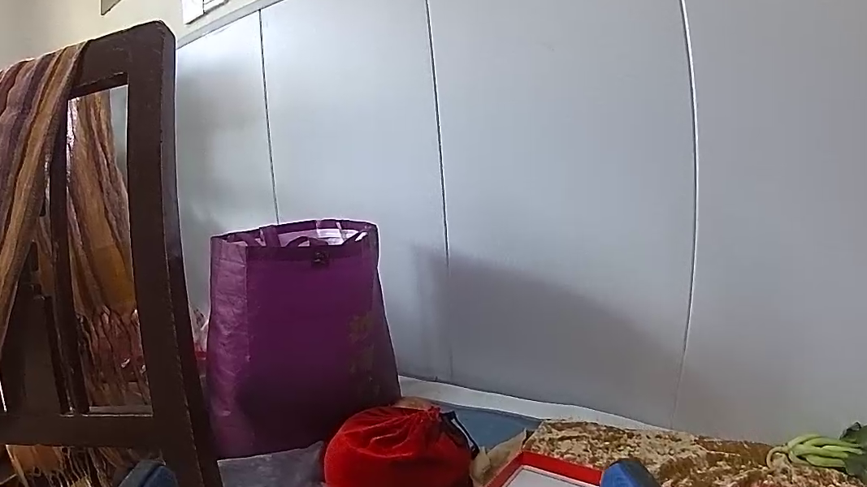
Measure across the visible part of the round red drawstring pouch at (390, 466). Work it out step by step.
Real span: about 17.2 cm
Edges: (323, 469), (469, 463)
Apparent span = sqrt((469 - 323)^2 + (469 - 463)^2) = 146 px
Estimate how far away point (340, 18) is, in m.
0.784
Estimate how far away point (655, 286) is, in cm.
63.2
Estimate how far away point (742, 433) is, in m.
0.598
